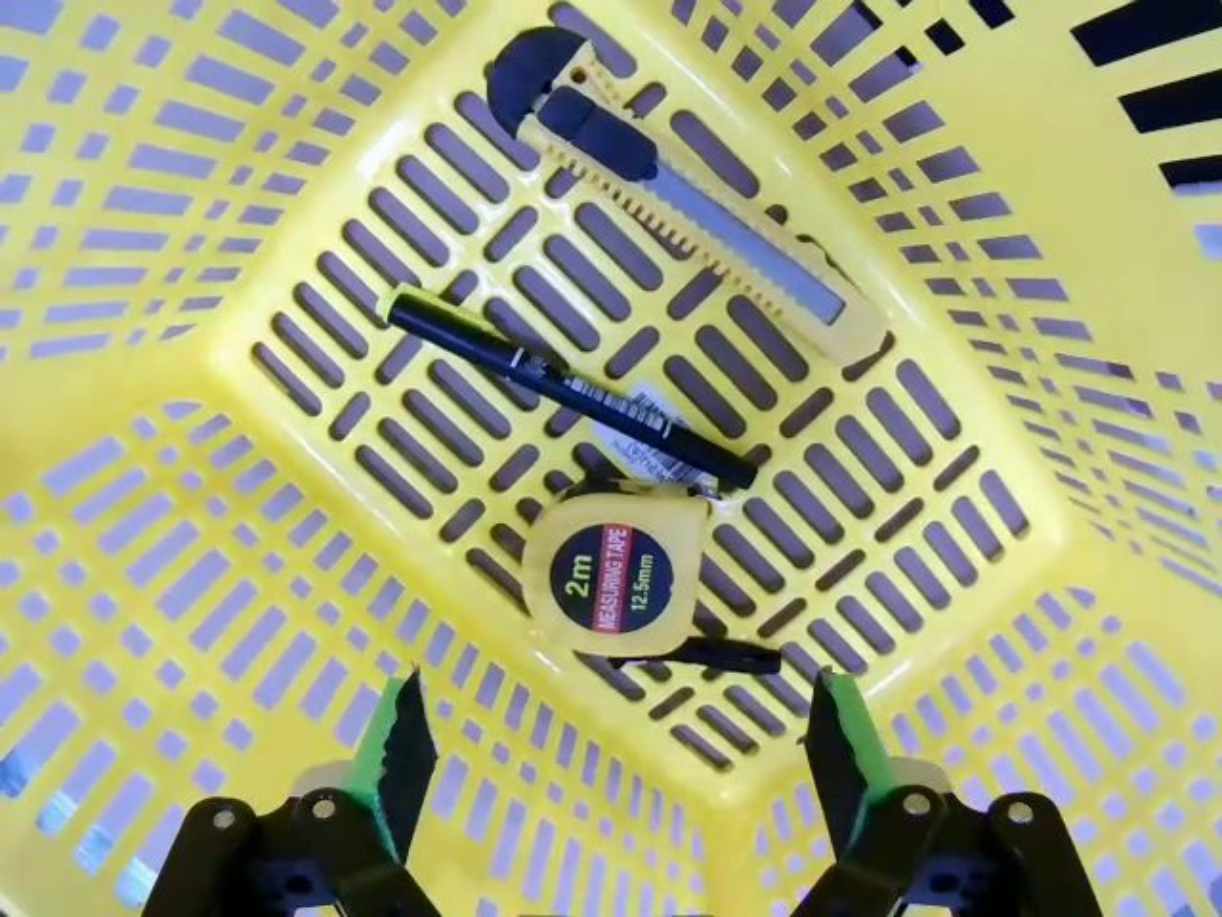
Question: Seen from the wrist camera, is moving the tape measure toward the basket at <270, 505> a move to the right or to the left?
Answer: left

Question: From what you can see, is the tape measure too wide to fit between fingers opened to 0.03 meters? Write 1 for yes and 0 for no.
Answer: 1

